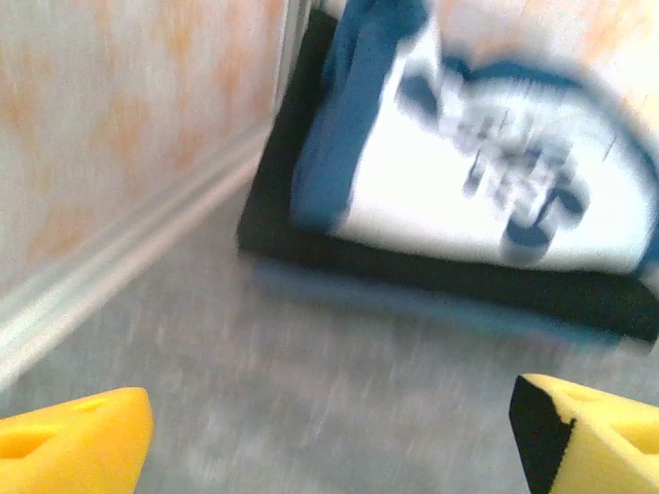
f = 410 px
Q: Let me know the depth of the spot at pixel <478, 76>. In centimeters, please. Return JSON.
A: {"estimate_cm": 29.0}
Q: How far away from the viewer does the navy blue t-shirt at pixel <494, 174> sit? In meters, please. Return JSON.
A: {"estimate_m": 0.226}
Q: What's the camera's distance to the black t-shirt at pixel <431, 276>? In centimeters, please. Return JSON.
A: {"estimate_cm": 22.8}
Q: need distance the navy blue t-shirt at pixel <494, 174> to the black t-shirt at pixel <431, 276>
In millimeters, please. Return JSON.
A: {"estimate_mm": 67}
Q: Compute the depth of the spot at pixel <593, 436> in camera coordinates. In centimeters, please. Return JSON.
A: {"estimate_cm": 6.6}
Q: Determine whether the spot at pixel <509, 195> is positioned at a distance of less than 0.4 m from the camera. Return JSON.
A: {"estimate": true}
